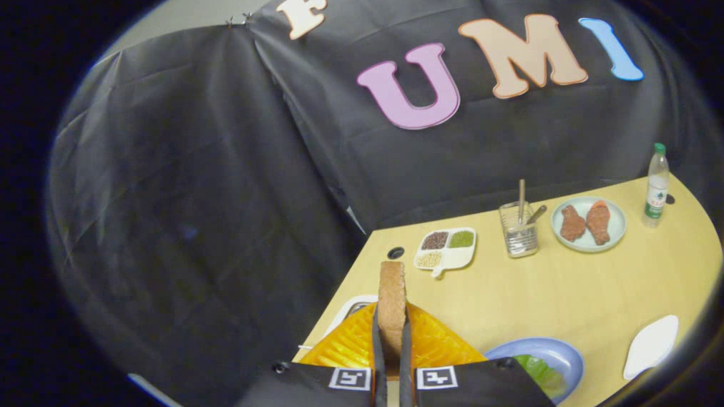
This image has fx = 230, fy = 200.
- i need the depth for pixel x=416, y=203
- approx. 0.885 meters
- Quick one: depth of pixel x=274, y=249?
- approx. 0.675 meters
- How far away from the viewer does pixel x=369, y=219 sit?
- approx. 0.937 meters
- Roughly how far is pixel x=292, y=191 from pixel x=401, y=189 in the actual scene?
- approx. 0.397 meters
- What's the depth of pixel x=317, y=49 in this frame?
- approx. 0.689 meters
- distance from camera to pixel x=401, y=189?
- approx. 0.875 meters
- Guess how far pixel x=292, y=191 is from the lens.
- approx. 0.772 meters
